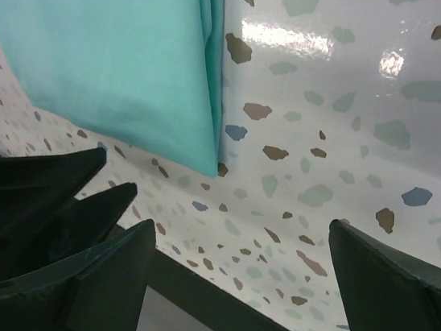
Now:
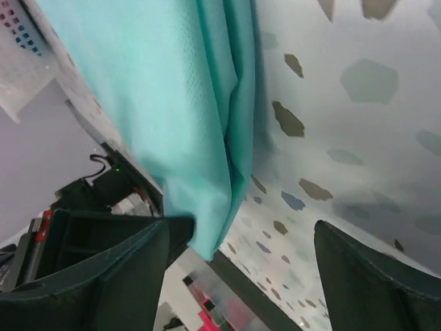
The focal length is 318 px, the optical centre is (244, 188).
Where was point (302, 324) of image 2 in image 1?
[234, 290]
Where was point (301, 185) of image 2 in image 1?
[245, 110]
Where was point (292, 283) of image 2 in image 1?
[228, 236]
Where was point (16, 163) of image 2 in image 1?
out of view
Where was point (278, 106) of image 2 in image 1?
[231, 37]
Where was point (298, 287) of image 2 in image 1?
[234, 238]
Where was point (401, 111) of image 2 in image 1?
[321, 16]
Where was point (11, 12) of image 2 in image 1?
out of view
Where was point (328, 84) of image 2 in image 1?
[273, 8]
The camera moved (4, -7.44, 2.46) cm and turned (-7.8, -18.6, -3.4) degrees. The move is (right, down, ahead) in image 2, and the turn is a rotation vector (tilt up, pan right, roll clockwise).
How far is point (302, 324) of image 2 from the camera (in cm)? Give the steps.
Same point in image 1: (234, 290)
Lens distortion: small
With the camera's turn undone = (234, 290) rotated by (7.8, 18.6, 3.4) degrees = (334, 249)
Shift in y = 249 - 324 = -75 px
Pixels from centre = 249 - 188 = 61 px
Depth = (focal length · move down - pixels from centre · move ahead) / shift = (318 · (-7.44) - 61 · 2.46) / (-75) = (-2365.92 - 150.06) / (-75) = -2515.98 / (-75) = 33.5 cm
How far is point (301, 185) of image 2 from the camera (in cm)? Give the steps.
Same point in image 1: (245, 110)
Lens distortion: small
With the camera's turn undone = (245, 110) rotated by (7.8, 18.6, 3.4) degrees = (362, 59)
Shift in y = 59 - 185 = -126 px
Pixels from centre = 59 - 188 = -129 px
Depth = (focal length · move down - pixels from centre · move ahead) / shift = (318 · (-7.44) - (-129) · 2.46) / (-126) = (-2365.92 - (-317.34)) / (-126) = -2048.58 / (-126) = 16.3 cm
